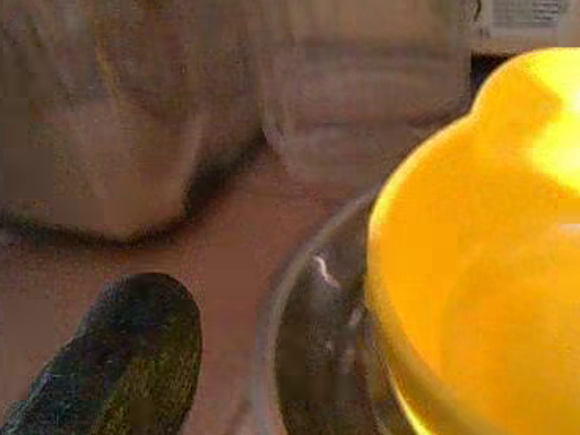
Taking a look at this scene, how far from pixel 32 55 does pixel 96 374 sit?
142 mm

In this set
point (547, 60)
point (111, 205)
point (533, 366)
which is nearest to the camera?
point (533, 366)

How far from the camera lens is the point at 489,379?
146 millimetres

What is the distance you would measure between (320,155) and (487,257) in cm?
10.4

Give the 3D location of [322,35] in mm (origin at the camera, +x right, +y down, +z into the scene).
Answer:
(12, -66, 238)

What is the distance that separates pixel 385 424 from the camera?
0.15 meters

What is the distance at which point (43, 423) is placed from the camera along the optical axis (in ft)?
0.22

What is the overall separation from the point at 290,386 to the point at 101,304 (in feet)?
0.26

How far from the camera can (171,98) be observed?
8.54 inches

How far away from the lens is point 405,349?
11.2 centimetres

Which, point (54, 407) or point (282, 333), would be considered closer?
point (54, 407)

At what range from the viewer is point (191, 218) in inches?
9.81

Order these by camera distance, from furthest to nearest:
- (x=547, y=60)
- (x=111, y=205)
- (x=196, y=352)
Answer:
1. (x=111, y=205)
2. (x=547, y=60)
3. (x=196, y=352)

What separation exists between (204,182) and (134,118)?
4.1cm

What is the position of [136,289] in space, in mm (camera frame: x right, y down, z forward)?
(-22, 10, 93)

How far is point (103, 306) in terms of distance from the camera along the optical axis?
90 millimetres

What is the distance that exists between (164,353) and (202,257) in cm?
15.3

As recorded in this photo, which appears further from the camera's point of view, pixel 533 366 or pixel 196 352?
pixel 533 366

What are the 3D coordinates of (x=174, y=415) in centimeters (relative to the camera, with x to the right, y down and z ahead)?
(-1.6, 2.7, 8.7)

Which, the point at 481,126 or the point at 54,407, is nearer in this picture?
the point at 54,407

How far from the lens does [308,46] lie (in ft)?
0.79

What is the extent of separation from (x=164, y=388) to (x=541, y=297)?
0.11 m

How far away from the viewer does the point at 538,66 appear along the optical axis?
17.0cm
